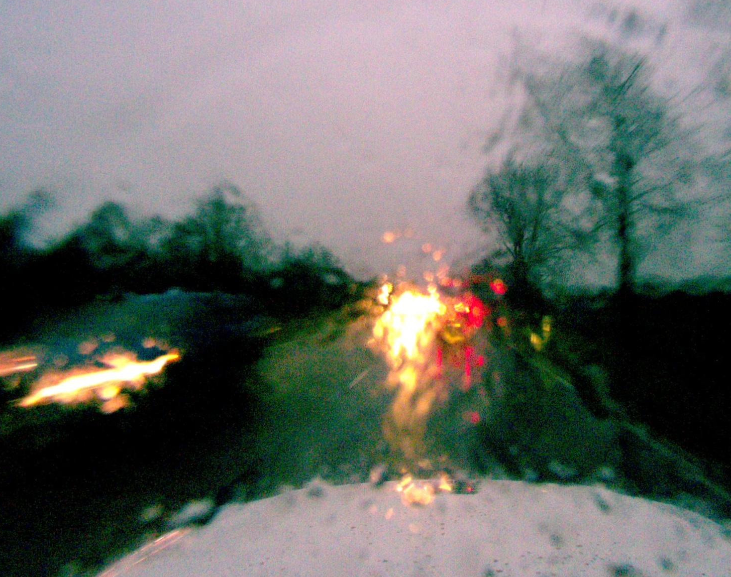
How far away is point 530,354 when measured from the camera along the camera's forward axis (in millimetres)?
12824

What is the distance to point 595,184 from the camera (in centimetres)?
1315

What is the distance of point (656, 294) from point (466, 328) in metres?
6.77

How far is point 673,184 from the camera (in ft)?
41.6

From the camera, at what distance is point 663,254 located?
14418 millimetres

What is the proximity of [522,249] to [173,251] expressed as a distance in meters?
19.3

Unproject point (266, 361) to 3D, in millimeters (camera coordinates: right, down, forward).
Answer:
(-1602, 1229, 8571)

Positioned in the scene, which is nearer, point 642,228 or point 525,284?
point 642,228

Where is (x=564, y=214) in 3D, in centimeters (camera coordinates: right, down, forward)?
(1151, -418, 2668)

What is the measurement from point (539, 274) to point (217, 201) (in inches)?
748

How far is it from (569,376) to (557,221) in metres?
20.6

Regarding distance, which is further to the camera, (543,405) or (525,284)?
(525,284)

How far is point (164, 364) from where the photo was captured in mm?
6054

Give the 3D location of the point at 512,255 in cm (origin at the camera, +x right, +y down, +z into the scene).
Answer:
(1118, -243, 3539)

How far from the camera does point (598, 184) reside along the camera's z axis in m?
13.1

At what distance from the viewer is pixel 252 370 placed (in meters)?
7.74

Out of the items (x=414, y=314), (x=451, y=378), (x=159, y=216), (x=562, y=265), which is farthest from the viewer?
(x=414, y=314)

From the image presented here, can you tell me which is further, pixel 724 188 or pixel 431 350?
pixel 431 350

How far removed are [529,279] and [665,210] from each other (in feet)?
57.2

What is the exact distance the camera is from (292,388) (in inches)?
339

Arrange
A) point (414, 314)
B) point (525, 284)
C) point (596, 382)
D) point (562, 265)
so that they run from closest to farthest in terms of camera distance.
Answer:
1. point (596, 382)
2. point (562, 265)
3. point (525, 284)
4. point (414, 314)

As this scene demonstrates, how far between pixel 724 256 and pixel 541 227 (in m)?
16.1

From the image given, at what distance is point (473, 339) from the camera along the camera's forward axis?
18029 mm
